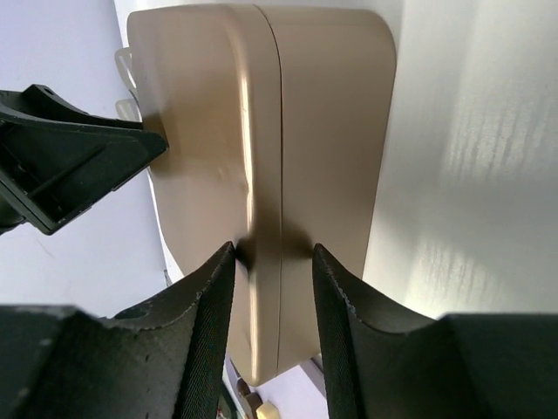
### Camera-to-spot at pixel column 404, row 88 range? No need to be exact.
I'd estimate 0.13 m.

### is the spot at pixel column 432, row 93 more distant from the lens than the spot at pixel column 39, row 277
(yes/no)
no

### The spot at pixel column 498, row 78 — depth? No need to be exact.
0.10 m from the camera.

### Could you work out the distance between the spot at pixel column 498, row 78 and the spot at pixel column 453, row 123? No need to be exact.
Approximately 0.02 m.

